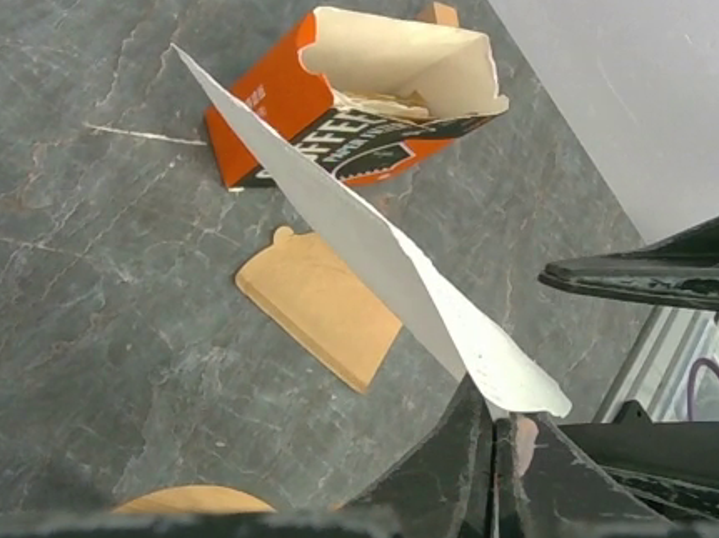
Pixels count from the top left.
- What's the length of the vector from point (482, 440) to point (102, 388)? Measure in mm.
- ~350 mm
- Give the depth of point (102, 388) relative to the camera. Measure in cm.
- ~41.3 cm
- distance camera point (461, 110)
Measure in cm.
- ~49.1 cm
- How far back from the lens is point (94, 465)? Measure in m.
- ~0.400 m
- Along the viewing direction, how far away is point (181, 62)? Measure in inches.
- ~19.3 in
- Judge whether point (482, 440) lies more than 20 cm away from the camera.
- no
